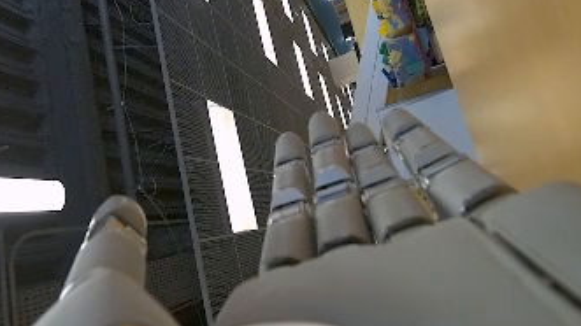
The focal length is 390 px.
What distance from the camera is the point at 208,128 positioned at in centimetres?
338.4

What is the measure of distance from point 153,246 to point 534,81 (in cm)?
279.3

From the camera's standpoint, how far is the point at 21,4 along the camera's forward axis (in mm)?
2802

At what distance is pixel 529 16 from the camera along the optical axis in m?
0.578

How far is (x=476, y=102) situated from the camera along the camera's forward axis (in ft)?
3.481

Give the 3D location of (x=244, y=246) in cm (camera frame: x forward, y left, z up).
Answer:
(362.5, 44.7, -70.8)

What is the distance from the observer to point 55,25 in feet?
9.631

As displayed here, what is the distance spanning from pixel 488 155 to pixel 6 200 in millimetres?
1790

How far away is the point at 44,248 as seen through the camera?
1.910 m

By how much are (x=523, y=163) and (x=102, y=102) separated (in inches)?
124.28

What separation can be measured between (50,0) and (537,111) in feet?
11.604

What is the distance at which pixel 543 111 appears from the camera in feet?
2.077

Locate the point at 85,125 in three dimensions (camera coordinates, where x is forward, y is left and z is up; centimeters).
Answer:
(277.8, 157.8, 26.4)

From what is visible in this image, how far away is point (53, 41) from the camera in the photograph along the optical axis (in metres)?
2.914

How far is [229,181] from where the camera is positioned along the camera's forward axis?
3.547 metres

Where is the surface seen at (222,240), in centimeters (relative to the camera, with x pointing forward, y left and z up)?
(325.9, 59.6, -60.3)

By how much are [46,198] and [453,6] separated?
178.6 cm
